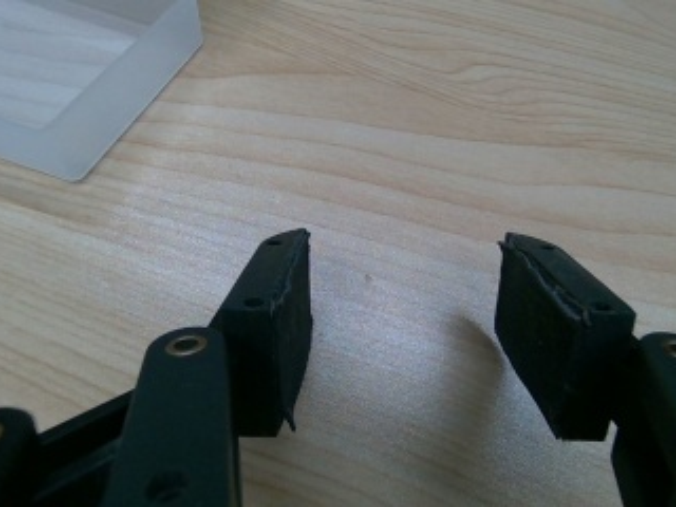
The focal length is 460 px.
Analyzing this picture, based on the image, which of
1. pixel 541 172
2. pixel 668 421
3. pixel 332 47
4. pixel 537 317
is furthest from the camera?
pixel 332 47

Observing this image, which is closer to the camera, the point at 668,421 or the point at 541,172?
the point at 668,421

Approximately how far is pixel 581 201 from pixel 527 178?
18 mm

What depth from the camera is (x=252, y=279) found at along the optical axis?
0.253 ft

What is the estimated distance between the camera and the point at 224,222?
12.3cm

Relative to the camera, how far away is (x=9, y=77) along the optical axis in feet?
0.479

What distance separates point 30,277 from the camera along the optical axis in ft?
0.370

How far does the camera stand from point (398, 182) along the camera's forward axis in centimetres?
13.3

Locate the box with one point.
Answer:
(79, 96)

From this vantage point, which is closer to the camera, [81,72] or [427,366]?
[427,366]

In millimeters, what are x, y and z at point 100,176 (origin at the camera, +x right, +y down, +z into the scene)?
(-64, -21, 129)

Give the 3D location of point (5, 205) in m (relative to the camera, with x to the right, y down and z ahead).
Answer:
(-0.085, -0.012, 0.122)

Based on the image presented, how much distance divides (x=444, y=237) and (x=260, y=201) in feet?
0.168

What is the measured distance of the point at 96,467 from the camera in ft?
0.195

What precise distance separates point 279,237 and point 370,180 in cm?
4.8

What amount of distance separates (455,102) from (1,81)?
14.1 cm

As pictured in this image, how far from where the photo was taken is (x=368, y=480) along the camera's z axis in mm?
93

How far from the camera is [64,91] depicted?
144 mm
